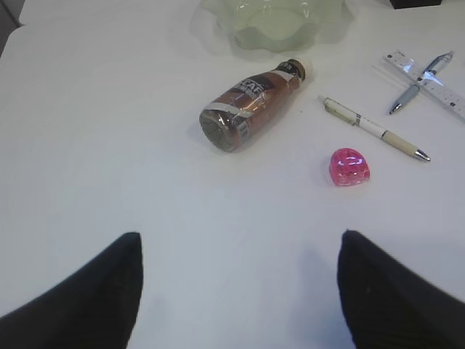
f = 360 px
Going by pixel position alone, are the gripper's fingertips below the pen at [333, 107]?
Yes
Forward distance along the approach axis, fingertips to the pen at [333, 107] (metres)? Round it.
0.34m
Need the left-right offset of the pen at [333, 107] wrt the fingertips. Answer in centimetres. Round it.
Right: 12cm
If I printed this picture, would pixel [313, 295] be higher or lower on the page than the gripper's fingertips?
Lower
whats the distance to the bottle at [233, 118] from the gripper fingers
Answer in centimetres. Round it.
28cm
